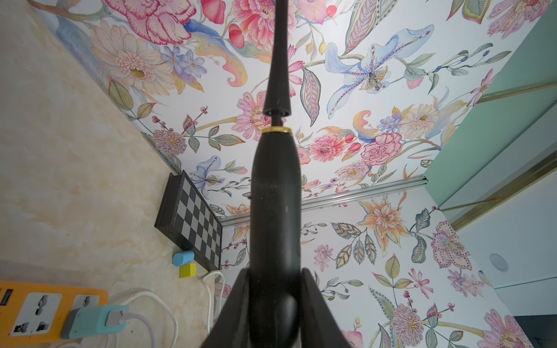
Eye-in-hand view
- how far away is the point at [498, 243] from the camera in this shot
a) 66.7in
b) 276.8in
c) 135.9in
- a)
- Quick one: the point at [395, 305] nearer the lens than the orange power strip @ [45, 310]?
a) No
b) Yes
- a)
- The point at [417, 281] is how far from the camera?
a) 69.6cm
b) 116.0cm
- a)
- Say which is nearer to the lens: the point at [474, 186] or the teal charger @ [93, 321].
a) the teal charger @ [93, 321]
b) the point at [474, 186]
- a)
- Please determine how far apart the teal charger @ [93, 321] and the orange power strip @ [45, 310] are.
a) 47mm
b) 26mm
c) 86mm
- a)
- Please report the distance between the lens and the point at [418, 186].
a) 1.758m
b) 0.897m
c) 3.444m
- b)
